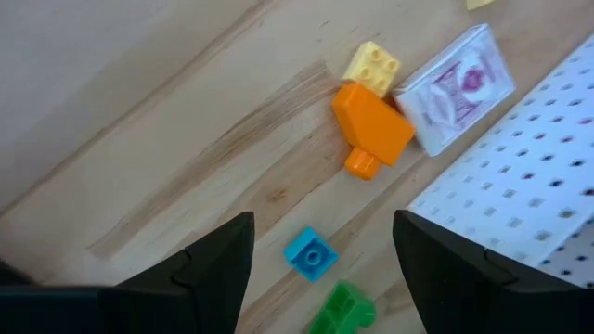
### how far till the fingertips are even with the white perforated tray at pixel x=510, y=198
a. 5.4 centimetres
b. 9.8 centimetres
b. 9.8 centimetres

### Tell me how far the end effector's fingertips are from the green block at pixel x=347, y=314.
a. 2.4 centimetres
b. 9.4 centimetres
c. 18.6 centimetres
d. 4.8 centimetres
c. 18.6 centimetres

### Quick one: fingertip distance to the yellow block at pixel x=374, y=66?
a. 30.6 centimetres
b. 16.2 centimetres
b. 16.2 centimetres

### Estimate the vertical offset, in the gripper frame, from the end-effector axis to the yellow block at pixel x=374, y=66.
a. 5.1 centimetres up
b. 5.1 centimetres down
a. 5.1 centimetres up

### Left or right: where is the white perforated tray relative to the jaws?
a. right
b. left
a. right

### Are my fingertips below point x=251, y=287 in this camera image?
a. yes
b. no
b. no

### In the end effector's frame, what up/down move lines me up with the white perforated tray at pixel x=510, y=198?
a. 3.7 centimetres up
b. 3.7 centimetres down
b. 3.7 centimetres down

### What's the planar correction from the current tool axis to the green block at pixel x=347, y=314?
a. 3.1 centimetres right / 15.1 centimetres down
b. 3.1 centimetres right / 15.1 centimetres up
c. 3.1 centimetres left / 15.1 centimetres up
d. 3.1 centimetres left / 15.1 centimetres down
a. 3.1 centimetres right / 15.1 centimetres down

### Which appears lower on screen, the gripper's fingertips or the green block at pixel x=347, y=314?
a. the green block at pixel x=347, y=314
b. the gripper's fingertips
a. the green block at pixel x=347, y=314

